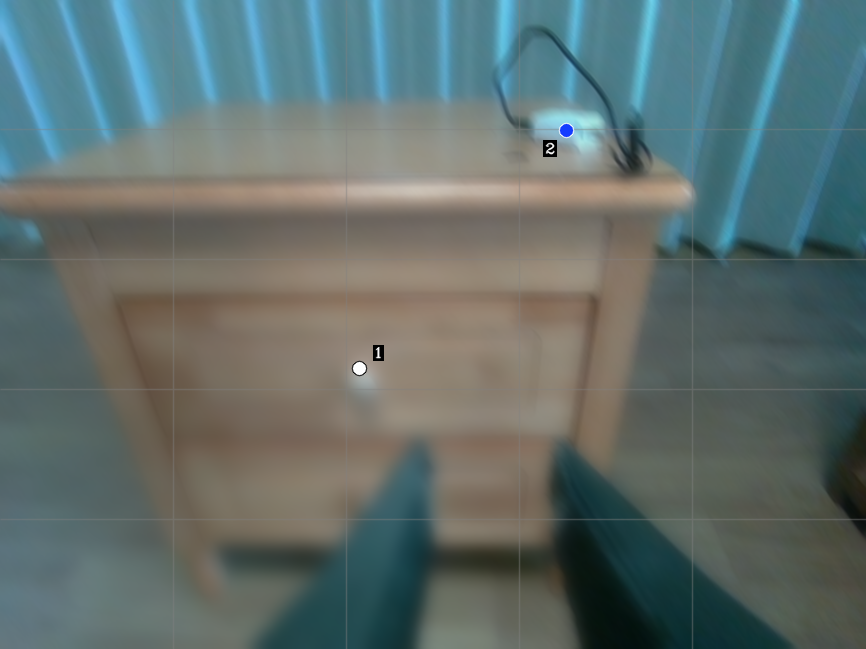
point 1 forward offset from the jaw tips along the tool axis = 30 cm
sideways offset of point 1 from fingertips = Left: 7 cm
